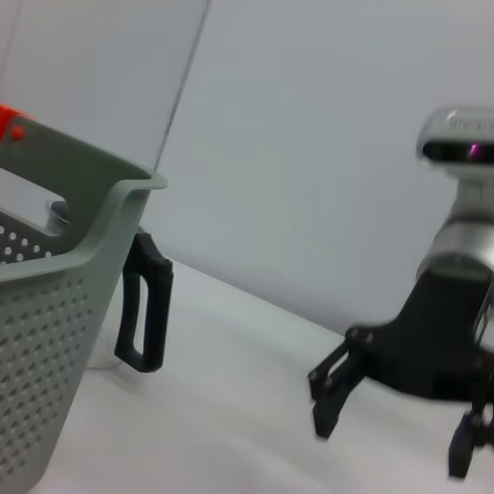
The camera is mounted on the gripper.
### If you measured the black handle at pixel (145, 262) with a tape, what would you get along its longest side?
approx. 11 cm

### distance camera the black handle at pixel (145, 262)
approx. 55 cm

